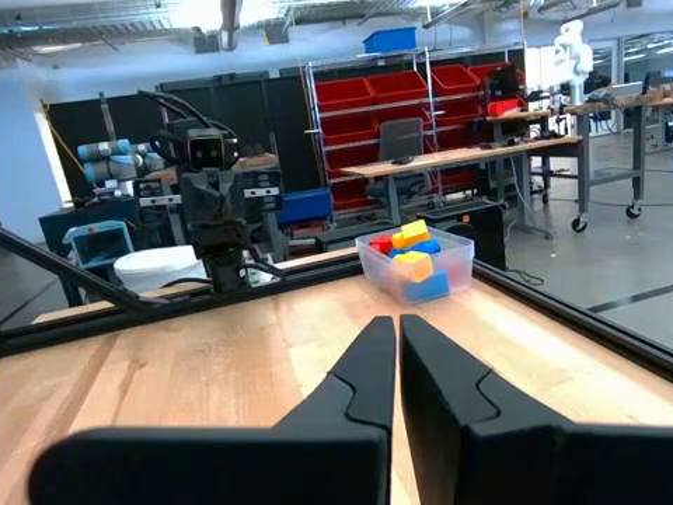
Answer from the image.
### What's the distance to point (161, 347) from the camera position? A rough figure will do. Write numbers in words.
sixty-three centimetres

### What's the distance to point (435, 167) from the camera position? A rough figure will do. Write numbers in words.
three hundred twenty-eight centimetres

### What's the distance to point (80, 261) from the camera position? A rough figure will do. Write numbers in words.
two hundred fifty centimetres

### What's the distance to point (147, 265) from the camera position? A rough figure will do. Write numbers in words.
two hundred fifteen centimetres

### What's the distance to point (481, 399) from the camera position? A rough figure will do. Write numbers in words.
seven centimetres

